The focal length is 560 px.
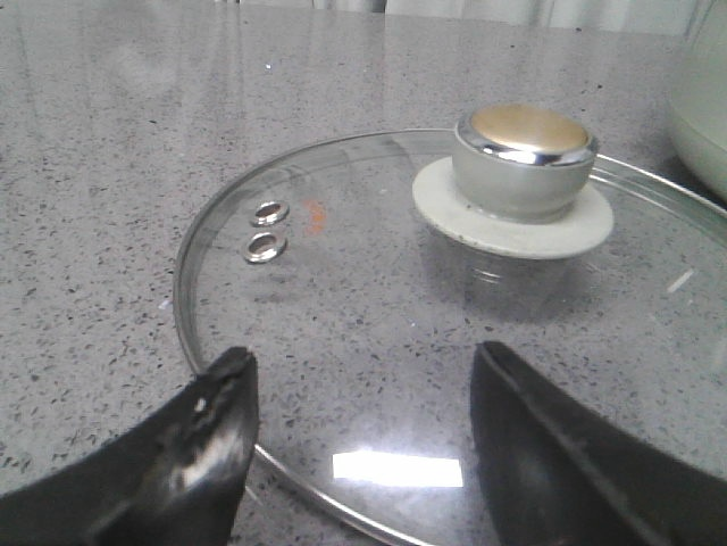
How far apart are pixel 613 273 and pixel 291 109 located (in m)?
0.223

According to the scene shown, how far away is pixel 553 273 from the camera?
9.08 inches

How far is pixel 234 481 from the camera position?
0.319ft

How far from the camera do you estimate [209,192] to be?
0.268 m

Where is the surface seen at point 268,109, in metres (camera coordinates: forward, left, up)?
(0.360, 0.061, 0.090)

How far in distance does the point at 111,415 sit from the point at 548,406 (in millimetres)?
126

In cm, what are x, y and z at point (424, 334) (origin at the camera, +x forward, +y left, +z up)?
(19.6, -2.1, -3.0)

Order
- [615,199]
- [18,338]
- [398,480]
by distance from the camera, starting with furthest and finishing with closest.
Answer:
[615,199], [18,338], [398,480]

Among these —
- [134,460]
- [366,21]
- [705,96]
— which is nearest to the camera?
[134,460]

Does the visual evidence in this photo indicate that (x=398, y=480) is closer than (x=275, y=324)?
Yes

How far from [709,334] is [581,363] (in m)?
0.056

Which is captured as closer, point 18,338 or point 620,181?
point 18,338

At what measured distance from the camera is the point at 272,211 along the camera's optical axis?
0.256m

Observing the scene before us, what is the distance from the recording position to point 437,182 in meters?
0.207

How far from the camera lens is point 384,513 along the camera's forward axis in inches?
5.57

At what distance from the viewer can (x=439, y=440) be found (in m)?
0.160

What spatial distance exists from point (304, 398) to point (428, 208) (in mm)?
77

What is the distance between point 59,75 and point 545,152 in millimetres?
348

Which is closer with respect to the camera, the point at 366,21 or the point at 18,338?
the point at 18,338

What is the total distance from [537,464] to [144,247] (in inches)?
7.45

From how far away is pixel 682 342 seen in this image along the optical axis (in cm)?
20.1

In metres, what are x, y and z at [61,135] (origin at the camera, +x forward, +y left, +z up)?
(0.307, 0.164, 0.062)

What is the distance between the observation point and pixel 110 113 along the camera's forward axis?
1.108ft
